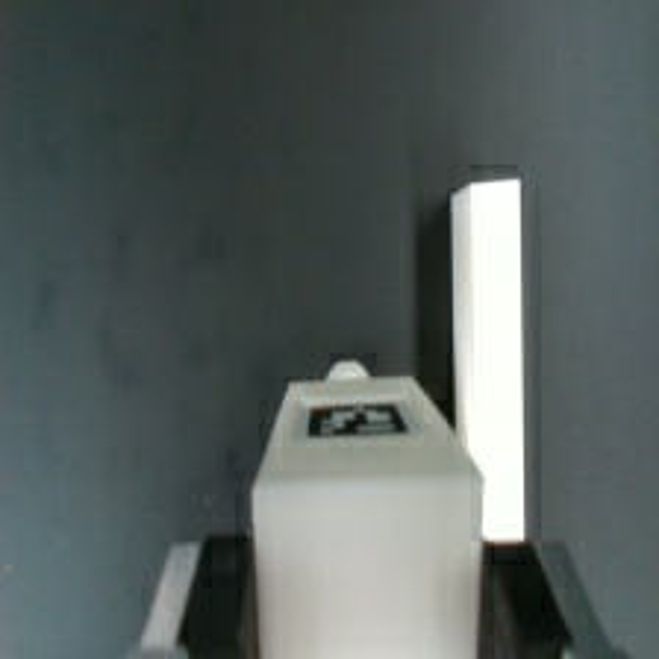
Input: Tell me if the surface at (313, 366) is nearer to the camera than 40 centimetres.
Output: Yep.
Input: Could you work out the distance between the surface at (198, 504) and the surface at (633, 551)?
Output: 21.5 centimetres.
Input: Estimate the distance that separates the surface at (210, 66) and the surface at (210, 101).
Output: 0.9 centimetres.
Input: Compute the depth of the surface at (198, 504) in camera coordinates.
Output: 22.7 centimetres.
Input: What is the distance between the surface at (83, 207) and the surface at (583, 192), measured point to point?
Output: 24.0 centimetres.
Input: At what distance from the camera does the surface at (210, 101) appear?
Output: 22.2 centimetres.
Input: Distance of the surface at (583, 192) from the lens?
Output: 22.6 centimetres.
